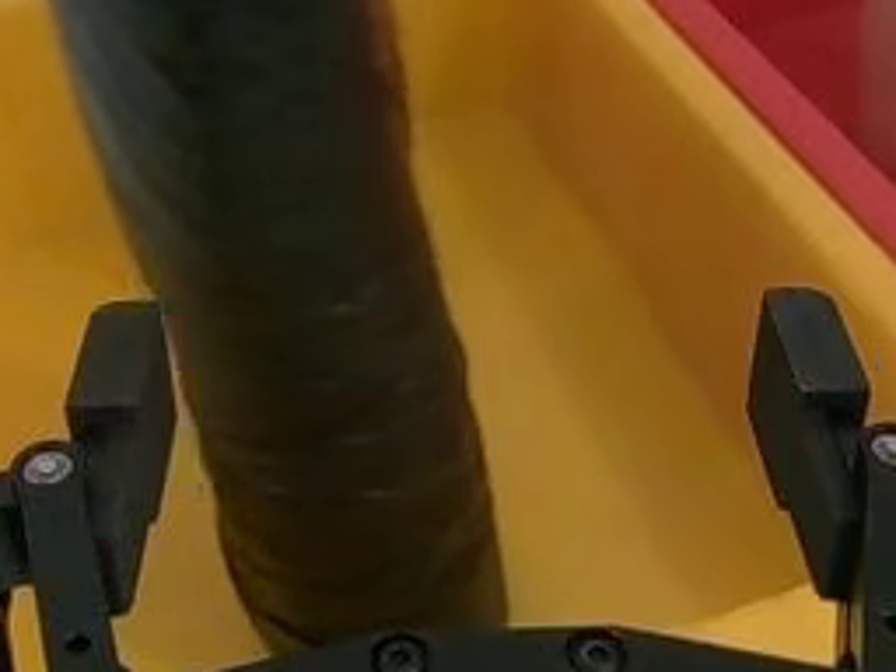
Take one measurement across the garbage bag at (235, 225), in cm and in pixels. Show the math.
Actual span ≈ 3.8 cm
Endpoints: (135, 247), (409, 188)
Span in the image = √((409 − 135)² + (247 − 188)²) = 280 px
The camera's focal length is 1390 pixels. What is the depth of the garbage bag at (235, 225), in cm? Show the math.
Distance from the camera = focal length × actual span / span in the image = 1390 × 3.8 / 280 = 18.9 cm
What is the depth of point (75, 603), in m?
0.14
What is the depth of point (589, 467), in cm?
29.6
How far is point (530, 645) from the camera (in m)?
0.12
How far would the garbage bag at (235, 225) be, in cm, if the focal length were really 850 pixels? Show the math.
Distance from the camera = focal length × actual span / span in the image = 850 × 3.8 / 280 = 11.5 cm
